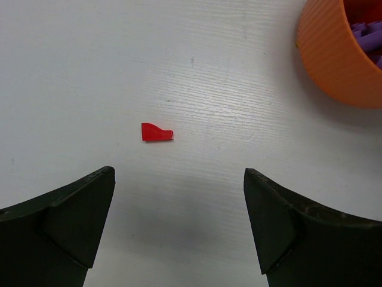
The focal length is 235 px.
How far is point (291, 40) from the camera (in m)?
0.254
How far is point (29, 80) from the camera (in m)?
0.270
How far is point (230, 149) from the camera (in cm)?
25.9
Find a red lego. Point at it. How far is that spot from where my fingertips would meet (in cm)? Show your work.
Where the fingertips would meet: at (178, 172), depth ≈ 14.9 cm
Red lego: at (157, 132), depth ≈ 25.1 cm
Ahead = object depth − fingertip depth = 25.1 − 14.9 = 10.2 cm
Right of the fingertips ≈ -2.6 cm
Down from the fingertips ≈ -3.1 cm
Total distance = √(ahead² + right² + down²) = √(10.2² + (-2.6)² + (-3.1)²) = 11.0 cm
